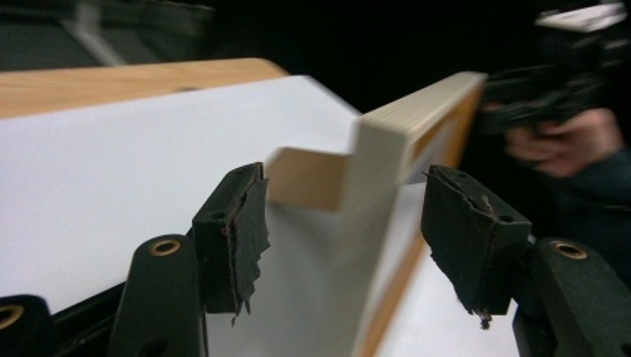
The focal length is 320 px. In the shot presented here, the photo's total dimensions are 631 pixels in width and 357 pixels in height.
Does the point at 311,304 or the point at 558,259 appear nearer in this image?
the point at 558,259

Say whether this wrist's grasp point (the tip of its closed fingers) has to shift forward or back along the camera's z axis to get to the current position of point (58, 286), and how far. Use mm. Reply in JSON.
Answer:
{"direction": "forward", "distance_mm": 84}

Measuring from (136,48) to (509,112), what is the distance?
1843 millimetres

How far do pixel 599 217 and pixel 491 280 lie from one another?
45.3 centimetres

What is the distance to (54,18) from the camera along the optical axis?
154.3cm

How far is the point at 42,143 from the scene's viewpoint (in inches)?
10.53

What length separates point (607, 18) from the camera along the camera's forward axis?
0.987ft

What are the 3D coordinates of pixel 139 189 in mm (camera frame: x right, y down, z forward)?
(-151, 9, 276)

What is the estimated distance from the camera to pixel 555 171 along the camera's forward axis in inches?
15.25

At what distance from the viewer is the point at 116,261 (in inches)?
8.80

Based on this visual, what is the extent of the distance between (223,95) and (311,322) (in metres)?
0.33

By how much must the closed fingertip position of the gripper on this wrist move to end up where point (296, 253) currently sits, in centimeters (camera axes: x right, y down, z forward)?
(-2.7, 6.2, 18.7)

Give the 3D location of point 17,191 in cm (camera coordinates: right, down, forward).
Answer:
(-21.4, 0.9, 23.0)

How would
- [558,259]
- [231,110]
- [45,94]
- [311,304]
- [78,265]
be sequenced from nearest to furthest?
[558,259] → [78,265] → [311,304] → [45,94] → [231,110]

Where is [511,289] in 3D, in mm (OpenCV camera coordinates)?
(44, 25, 72)

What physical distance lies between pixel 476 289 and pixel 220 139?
0.35 m

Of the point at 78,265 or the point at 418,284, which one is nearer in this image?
the point at 78,265

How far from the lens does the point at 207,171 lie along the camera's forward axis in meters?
0.33

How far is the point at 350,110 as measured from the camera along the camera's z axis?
62.1 centimetres

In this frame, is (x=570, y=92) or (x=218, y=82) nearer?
(x=570, y=92)

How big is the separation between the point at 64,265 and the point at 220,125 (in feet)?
0.76

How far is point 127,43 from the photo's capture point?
1.64 metres

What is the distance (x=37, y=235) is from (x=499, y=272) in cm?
26.7

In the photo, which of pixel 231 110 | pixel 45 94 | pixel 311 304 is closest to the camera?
pixel 311 304

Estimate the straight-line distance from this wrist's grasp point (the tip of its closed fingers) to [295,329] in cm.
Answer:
17.1

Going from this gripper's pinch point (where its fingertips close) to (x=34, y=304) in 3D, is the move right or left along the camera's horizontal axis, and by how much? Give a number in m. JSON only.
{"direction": "left", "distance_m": 0.056}

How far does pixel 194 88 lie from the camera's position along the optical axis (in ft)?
1.54
